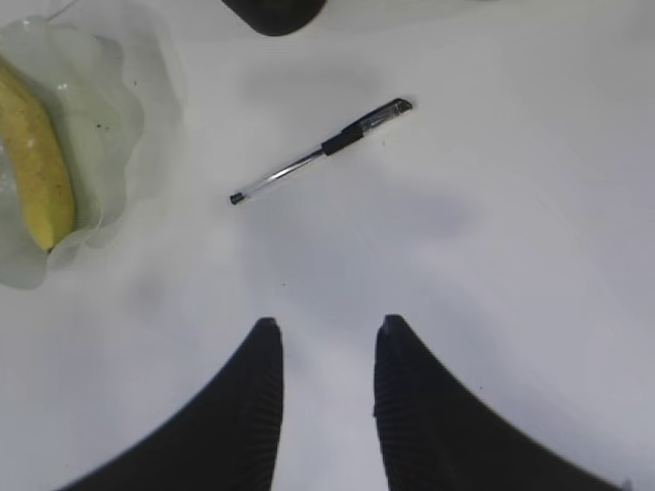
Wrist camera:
### Which way should I jog the tool to line it up with the pen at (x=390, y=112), left or right?
right

### Up-down offset from the TCP line to the pen, per the wrist camera in inches?
up 0.1

### how far ahead along the gripper direction is the pen
(in inches) Leave out the unit.
9.4

